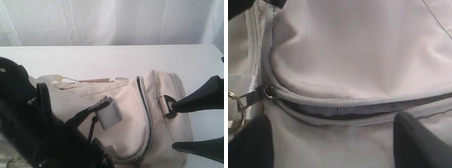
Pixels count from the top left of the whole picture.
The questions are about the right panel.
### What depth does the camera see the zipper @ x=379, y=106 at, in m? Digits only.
0.271

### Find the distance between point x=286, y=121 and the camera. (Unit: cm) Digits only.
25.8

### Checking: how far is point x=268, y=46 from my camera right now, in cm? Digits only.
27.2

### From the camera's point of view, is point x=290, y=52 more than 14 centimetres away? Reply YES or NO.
YES

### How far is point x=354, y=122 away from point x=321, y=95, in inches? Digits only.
1.4

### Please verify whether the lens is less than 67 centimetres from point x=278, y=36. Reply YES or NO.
YES

